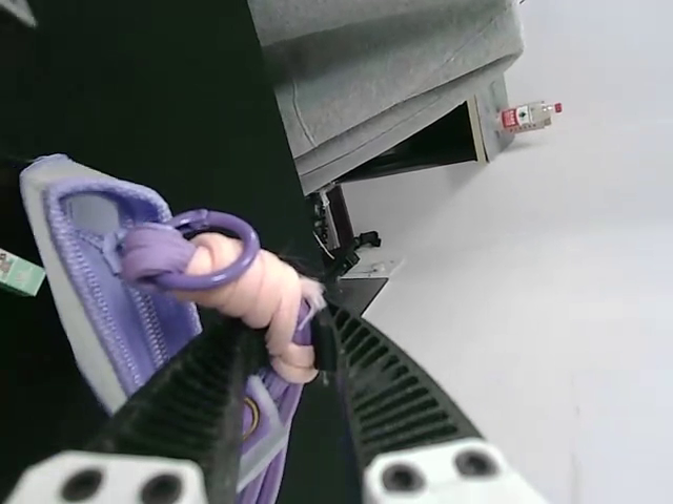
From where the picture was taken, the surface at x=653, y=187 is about 1427 mm away.
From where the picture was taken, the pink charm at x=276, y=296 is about 123 mm away.
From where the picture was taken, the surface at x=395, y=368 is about 106 mm away.
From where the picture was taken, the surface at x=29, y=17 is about 309 mm away.
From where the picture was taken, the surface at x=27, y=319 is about 283 mm away.
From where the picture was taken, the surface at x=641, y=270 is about 1131 mm away.
